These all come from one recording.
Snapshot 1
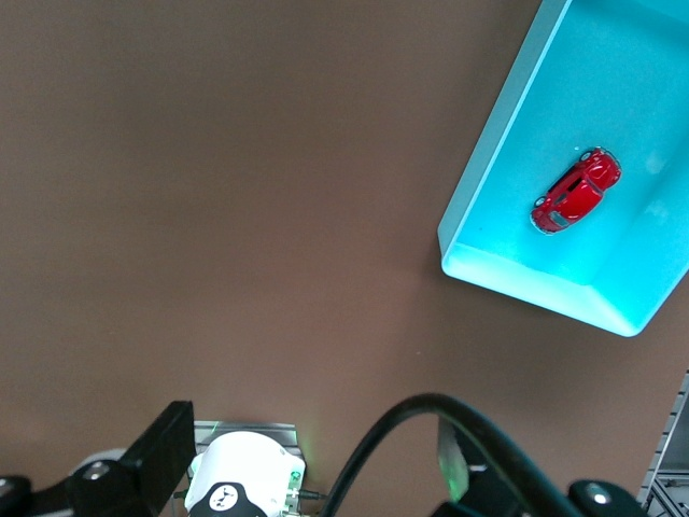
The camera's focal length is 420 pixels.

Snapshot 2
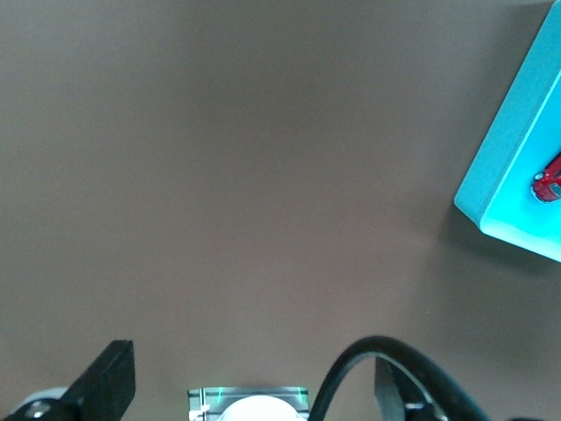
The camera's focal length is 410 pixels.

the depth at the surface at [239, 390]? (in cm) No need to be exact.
Around 67 cm

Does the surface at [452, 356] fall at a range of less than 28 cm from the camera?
No

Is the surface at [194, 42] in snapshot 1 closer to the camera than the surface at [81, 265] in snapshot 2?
Yes

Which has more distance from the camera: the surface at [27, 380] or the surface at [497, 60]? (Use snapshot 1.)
The surface at [27, 380]

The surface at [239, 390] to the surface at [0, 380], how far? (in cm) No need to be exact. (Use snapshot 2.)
Around 38 cm

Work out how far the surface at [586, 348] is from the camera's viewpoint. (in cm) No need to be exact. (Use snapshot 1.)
Around 57 cm

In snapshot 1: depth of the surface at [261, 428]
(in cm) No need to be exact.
Around 64 cm

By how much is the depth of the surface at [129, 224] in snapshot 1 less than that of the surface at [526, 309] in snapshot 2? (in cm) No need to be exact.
12 cm

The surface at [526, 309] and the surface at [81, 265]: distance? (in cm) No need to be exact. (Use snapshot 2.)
Around 68 cm

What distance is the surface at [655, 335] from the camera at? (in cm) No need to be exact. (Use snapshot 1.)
Around 57 cm

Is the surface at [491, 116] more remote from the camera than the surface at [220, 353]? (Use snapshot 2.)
No

